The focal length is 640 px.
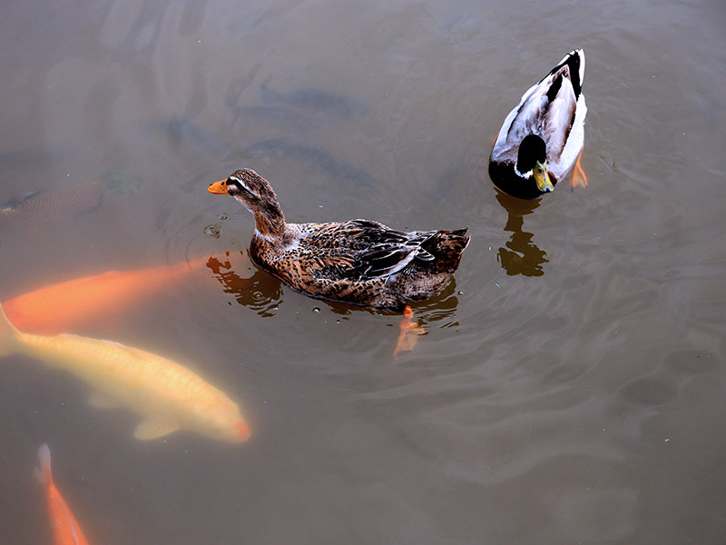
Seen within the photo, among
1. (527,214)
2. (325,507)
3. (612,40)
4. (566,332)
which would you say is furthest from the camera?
(612,40)

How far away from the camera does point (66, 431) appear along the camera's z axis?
4.70 meters

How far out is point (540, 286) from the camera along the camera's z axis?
555 cm

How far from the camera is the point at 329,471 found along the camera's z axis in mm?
4491

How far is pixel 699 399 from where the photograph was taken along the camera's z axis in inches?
189

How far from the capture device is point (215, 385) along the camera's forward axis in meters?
4.93

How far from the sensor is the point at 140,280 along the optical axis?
553 centimetres

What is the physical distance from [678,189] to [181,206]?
4.78 meters

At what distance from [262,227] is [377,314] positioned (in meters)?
1.26

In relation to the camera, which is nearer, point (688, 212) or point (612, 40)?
point (688, 212)

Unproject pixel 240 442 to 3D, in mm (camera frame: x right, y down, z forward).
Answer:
(-880, 1216, 4583)

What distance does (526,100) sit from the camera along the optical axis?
21.7 ft

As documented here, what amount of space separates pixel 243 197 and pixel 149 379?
1.73 meters

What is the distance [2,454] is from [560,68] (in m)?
6.10

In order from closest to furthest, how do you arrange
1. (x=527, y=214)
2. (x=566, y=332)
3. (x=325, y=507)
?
(x=325, y=507) → (x=566, y=332) → (x=527, y=214)

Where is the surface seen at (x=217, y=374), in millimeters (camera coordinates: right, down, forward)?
(-1137, 797, 4999)

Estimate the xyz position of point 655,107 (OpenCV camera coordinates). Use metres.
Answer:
(3.13, -1.76, 6.98)

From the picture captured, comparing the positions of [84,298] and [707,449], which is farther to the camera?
[84,298]

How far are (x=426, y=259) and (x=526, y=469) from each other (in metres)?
1.72

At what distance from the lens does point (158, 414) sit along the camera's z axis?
4.67 m

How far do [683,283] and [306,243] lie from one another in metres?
3.23

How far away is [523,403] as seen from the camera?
481 centimetres

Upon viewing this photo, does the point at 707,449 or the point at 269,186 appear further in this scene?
the point at 269,186
